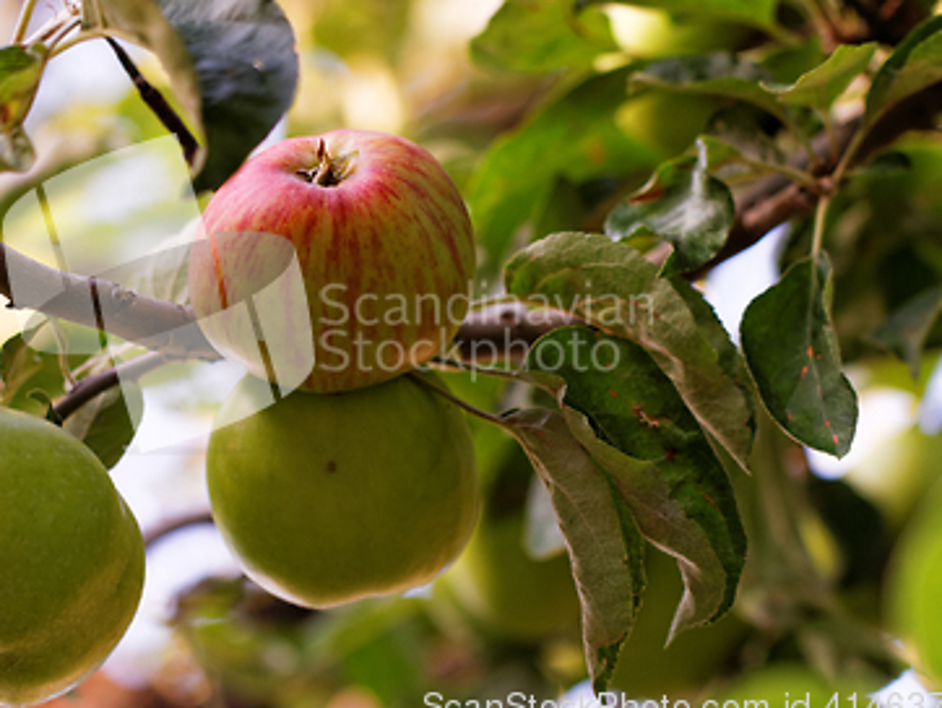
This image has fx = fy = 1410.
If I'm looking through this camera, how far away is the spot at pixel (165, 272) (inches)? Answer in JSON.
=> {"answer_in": 15.0}
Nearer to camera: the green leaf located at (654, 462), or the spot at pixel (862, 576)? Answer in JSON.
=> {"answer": "green leaf located at (654, 462)"}
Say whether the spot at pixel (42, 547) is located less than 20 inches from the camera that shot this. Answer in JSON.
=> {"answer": true}
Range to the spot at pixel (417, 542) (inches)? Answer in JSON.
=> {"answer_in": 14.1}
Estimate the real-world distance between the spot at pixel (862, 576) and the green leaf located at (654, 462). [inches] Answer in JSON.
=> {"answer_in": 9.9}
